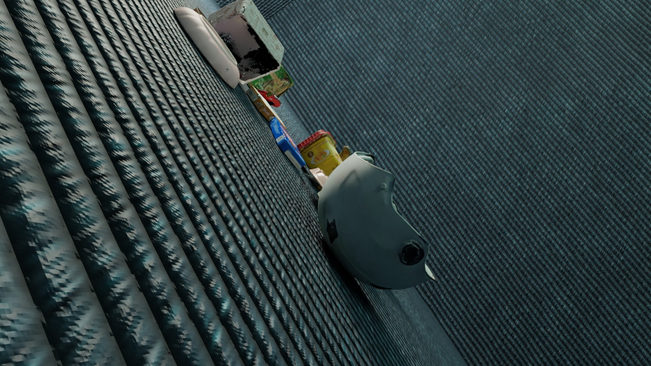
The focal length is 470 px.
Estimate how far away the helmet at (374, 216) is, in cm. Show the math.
Opposite edges: (348, 156), (412, 286)
Physical span ≈ 25.1 cm
Apparent span = sqrt((412 - 348)^2 + (286 - 156)^2) = 145 px
Distance from the camera = focal length * physical span / apparent span = 470 * 25.1 / 145 = 81.4 cm
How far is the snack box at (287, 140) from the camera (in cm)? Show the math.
Opposite edges: (272, 117), (306, 168)
Physical span ≈ 15.2 cm
Apparent span = sqrt((306 - 272)^2 + (168 - 117)^2) = 61 px
Distance from the camera = focal length * physical span / apparent span = 470 * 15.2 / 61 = 117.1 cm
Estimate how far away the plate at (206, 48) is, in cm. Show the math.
Opposite edges: (180, 7), (237, 85)
Physical span ≈ 20.1 cm
Apparent span = sqrt((237 - 180)^2 + (85 - 7)^2) = 97 px
Distance from the camera = focal length * physical span / apparent span = 470 * 20.1 / 97 = 97.4 cm
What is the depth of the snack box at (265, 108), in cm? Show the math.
Opposite edges: (250, 87), (283, 126)
Physical span ≈ 13.7 cm
Apparent span = sqrt((283 - 250)^2 + (126 - 87)^2) = 51 px
Distance from the camera = focal length * physical span / apparent span = 470 * 13.7 / 51 = 126.3 cm
